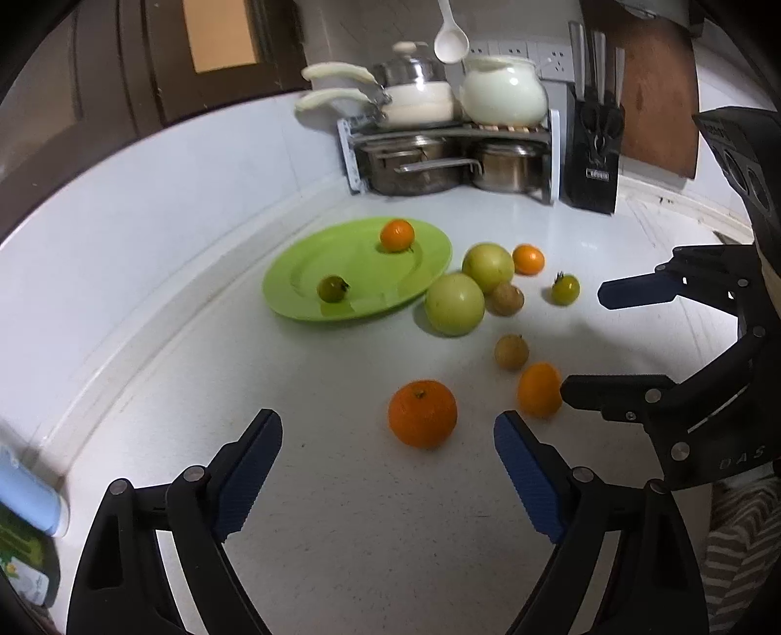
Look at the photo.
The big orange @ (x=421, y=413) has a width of 4.0 centimetres.
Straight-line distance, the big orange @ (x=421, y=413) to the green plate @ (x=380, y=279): 18.7 centimetres.
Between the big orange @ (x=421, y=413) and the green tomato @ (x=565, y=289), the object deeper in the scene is the green tomato.
